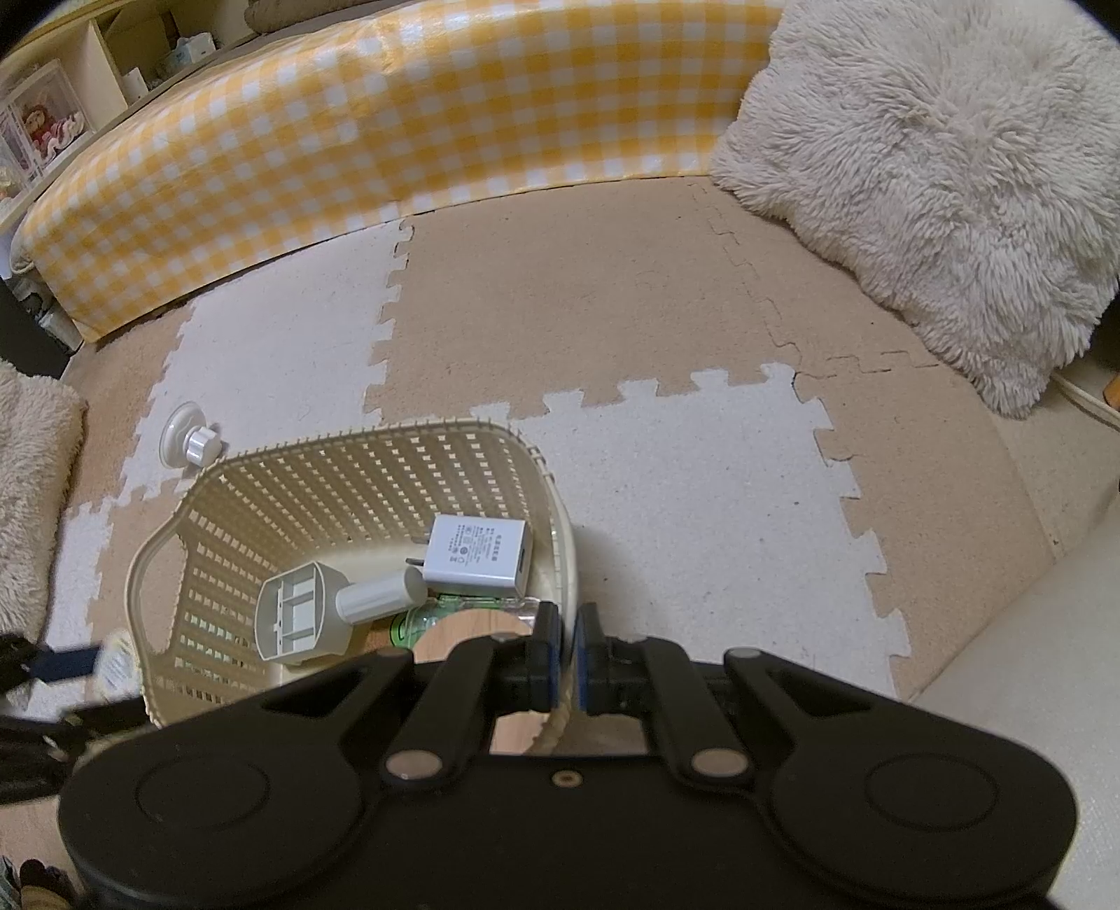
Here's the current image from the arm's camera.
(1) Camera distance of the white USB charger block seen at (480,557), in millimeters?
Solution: Approximately 238 millimeters.
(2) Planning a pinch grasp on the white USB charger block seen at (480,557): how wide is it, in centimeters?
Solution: Approximately 5.0 centimeters.
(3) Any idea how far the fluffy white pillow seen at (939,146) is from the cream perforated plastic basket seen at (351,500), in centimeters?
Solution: Approximately 41.3 centimeters.
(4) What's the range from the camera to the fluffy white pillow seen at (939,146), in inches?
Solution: Approximately 8.5 inches.
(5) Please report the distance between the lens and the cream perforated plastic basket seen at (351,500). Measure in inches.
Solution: Approximately 9.6 inches.
